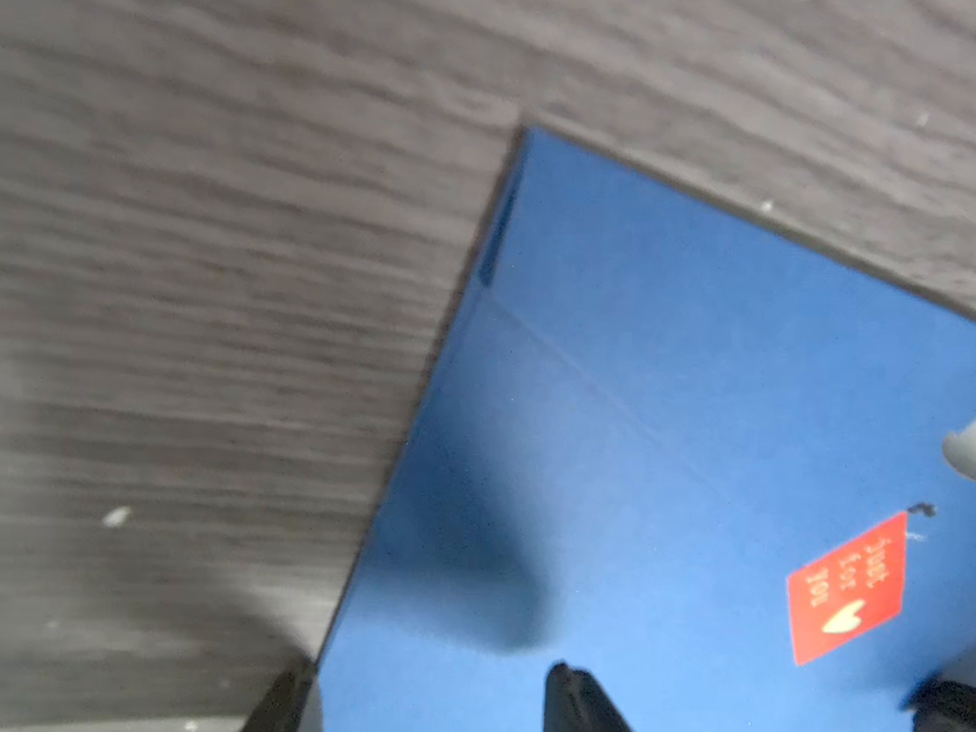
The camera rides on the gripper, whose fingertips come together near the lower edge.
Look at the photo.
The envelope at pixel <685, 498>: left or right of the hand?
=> Right.
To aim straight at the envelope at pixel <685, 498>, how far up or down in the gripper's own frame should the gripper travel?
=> Up: 0.029 m.
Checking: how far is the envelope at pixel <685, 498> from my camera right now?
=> Roughly 0.094 m.
